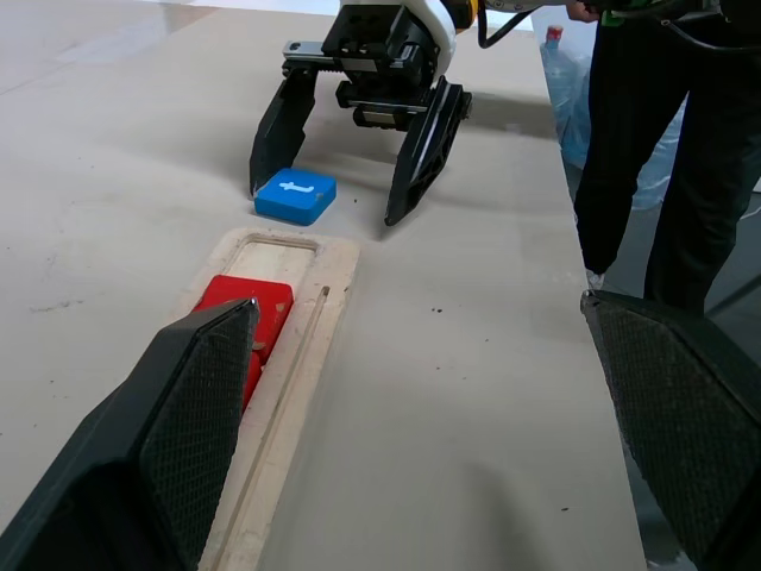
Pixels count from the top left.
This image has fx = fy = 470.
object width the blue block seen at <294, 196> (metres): 0.033
